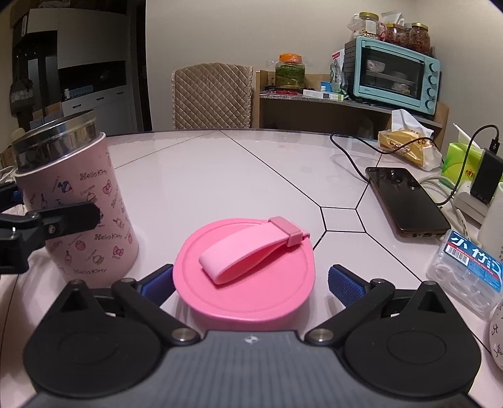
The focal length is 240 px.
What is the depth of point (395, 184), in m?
0.28
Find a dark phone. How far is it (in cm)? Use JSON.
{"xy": [409, 207], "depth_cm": 22.9}
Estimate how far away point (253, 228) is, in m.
0.15
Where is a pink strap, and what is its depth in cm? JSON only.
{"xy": [229, 258], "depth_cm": 12.8}
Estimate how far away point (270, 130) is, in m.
0.54
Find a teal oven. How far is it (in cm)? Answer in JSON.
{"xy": [381, 71], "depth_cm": 77.6}
